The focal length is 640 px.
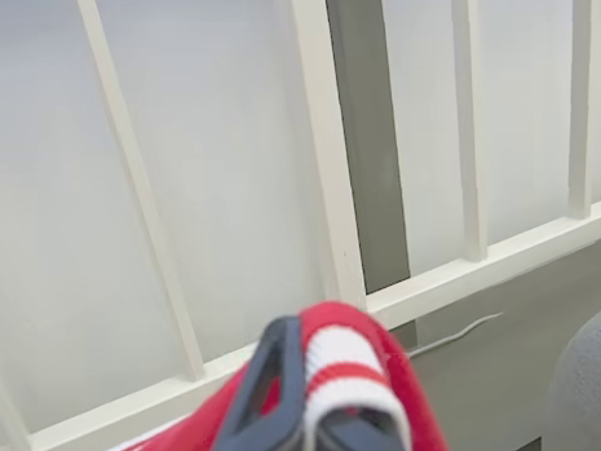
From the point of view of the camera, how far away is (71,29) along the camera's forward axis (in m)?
0.76

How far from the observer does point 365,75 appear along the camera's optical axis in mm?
921

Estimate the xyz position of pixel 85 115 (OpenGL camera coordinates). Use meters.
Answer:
(-0.269, 0.137, -0.802)

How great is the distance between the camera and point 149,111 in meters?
0.85

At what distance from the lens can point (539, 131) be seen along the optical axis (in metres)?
1.15

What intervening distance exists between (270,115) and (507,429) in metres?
0.54

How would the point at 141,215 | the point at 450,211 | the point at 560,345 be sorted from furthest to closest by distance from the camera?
1. the point at 450,211
2. the point at 560,345
3. the point at 141,215

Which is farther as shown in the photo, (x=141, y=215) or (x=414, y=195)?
(x=414, y=195)

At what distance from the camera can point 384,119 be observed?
954 mm

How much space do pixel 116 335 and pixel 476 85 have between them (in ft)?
1.94

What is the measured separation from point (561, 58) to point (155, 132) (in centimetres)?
70.8

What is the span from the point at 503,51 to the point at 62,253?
0.75 meters

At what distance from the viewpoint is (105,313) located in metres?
0.89

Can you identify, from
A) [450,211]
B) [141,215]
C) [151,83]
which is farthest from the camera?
[450,211]

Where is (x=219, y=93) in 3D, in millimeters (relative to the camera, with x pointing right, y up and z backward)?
(-113, 180, -891)

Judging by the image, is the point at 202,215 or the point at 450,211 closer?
the point at 202,215

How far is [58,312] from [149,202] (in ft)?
1.10

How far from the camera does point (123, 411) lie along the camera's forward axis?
0.66 m

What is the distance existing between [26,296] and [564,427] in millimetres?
673

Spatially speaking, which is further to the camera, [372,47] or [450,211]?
[450,211]

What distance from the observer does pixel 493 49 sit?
3.423 ft

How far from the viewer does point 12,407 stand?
60.6cm

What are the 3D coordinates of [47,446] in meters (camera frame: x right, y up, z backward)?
(-0.264, -0.229, -0.625)
